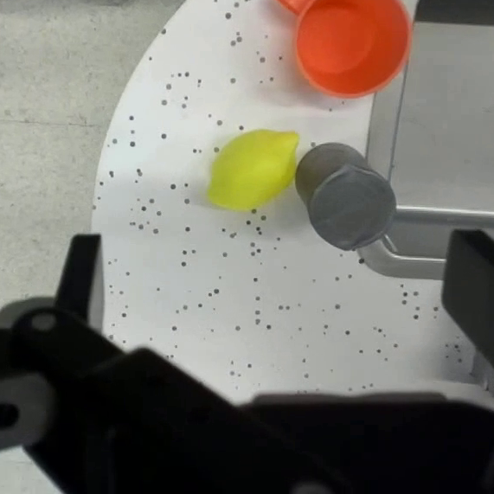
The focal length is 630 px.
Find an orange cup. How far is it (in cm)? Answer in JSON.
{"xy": [353, 34], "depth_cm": 34.6}
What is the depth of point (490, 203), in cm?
43.7
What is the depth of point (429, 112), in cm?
42.4
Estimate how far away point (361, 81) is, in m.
0.343
